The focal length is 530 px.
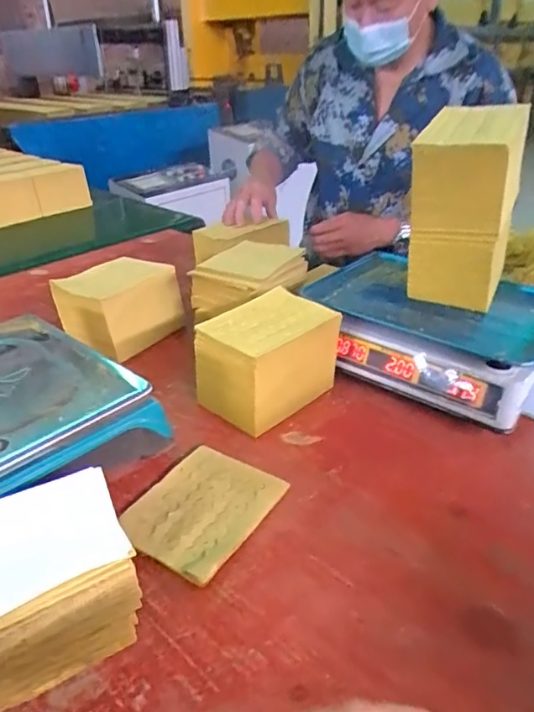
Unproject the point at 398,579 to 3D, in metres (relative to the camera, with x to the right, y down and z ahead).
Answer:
(0.119, 0.203, 0.476)

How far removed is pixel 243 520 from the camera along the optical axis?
53.3 cm

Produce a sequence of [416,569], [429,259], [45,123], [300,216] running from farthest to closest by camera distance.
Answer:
[45,123]
[300,216]
[429,259]
[416,569]

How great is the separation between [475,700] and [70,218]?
1547 mm

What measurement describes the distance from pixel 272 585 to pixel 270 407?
0.23 meters

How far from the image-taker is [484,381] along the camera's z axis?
640mm

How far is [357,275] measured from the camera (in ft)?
2.83

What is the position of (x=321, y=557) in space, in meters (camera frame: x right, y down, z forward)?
(0.053, 0.194, 0.505)

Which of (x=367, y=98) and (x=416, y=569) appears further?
(x=367, y=98)

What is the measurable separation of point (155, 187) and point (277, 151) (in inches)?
44.01

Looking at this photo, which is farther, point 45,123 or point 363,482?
point 45,123

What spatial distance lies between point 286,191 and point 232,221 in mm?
387

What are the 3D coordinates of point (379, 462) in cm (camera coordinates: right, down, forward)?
(12.9, 12.3, 60.6)

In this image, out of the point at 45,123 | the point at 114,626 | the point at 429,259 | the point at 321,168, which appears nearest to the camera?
the point at 114,626

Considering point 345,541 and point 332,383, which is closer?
point 345,541

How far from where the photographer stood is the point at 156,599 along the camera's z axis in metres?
0.46

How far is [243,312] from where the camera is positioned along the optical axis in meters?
0.70

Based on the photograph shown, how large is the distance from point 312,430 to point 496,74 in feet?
2.73

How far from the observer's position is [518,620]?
0.44 meters

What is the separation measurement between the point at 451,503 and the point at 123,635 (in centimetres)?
34.3

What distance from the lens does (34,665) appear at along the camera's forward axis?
387 mm

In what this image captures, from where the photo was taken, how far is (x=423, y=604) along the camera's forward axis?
17.84 inches

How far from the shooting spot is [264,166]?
1.26m
